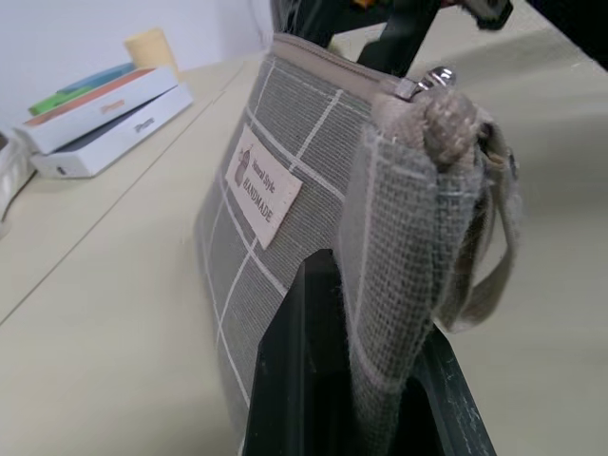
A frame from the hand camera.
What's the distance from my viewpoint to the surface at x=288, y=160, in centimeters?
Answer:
13 centimeters.
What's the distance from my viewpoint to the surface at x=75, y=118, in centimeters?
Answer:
40 centimeters.
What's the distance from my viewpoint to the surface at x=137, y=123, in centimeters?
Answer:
42 centimeters.
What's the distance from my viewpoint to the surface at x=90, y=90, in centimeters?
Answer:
47 centimeters.
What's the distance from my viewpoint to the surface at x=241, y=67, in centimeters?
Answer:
58 centimeters.
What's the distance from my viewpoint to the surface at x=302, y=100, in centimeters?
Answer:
13 centimeters.
